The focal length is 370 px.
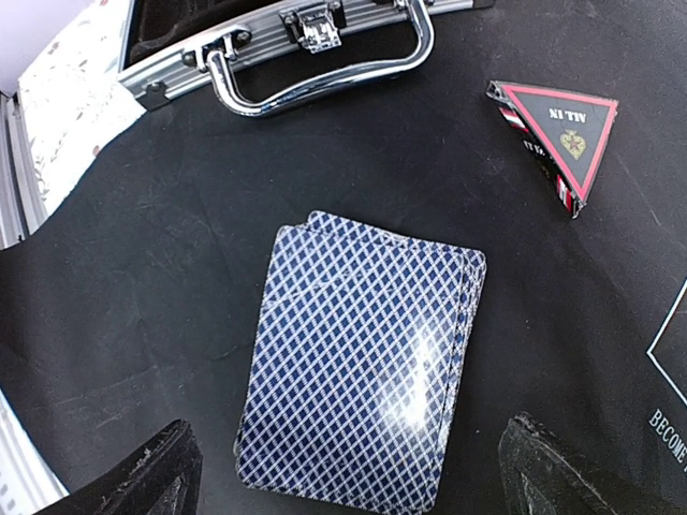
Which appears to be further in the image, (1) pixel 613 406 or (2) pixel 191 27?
(2) pixel 191 27

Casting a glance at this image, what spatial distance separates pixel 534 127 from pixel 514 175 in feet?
0.075

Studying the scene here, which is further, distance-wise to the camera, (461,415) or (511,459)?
(461,415)

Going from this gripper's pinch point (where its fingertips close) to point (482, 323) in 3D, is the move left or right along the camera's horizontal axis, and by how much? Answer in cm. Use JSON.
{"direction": "right", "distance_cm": 4.9}

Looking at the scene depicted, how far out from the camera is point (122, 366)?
0.140 meters

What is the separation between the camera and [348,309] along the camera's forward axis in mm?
111

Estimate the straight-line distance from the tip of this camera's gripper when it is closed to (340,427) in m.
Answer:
0.009

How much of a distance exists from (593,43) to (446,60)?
0.308 feet

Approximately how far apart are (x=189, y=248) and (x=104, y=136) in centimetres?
10.3

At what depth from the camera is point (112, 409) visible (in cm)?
13.6

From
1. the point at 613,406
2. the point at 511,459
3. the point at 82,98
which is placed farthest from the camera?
the point at 82,98

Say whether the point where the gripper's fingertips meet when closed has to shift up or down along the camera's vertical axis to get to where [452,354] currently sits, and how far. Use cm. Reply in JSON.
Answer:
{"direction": "up", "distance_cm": 2.3}

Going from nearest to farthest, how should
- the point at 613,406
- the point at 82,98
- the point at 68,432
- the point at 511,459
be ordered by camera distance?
the point at 511,459
the point at 613,406
the point at 68,432
the point at 82,98

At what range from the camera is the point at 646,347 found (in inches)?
4.46

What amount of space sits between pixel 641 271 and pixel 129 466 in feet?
0.618

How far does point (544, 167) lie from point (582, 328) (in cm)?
6.7

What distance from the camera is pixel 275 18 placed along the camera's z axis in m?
0.142

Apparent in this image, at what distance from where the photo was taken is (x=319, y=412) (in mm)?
103

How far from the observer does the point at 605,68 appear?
14.4 centimetres

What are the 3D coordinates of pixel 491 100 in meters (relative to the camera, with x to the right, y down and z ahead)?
(0.066, -0.070, 0.146)

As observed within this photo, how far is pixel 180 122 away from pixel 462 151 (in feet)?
0.450

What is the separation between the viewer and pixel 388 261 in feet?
0.376

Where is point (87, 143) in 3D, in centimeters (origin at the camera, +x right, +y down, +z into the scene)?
(-15.7, -6.8, 17.7)

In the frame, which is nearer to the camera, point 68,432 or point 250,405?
point 250,405

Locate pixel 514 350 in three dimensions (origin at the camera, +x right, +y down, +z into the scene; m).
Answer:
(0.063, 0.035, 0.122)

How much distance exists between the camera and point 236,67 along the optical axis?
0.165m

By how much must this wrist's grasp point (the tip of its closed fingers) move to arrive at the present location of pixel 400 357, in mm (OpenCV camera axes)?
(15, -21, 13)
